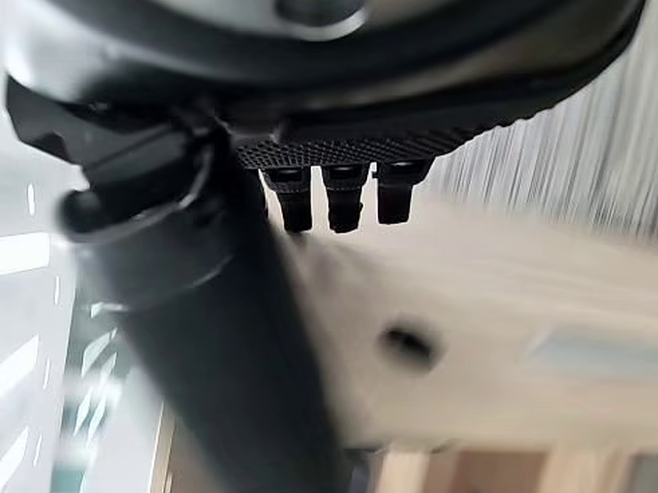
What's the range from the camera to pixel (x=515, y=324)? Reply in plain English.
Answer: Measured from the camera, pixel (x=515, y=324) is 18.5 cm away.
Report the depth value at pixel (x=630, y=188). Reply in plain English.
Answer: The camera depth at pixel (x=630, y=188) is 77.7 cm.
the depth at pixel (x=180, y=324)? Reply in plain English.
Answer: Along the camera's viewing axis, pixel (x=180, y=324) is 5.9 cm out.
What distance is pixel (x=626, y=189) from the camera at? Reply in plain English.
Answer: Seen from the camera, pixel (x=626, y=189) lies at a depth of 78.4 cm.
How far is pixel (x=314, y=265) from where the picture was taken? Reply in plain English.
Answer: Along the camera's viewing axis, pixel (x=314, y=265) is 14.8 cm out.
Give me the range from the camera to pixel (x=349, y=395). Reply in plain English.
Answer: The estimated depth of pixel (x=349, y=395) from the camera is 10.1 cm.
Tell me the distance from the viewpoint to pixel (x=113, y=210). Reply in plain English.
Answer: Pixel (x=113, y=210) appears at a camera distance of 5.6 cm.
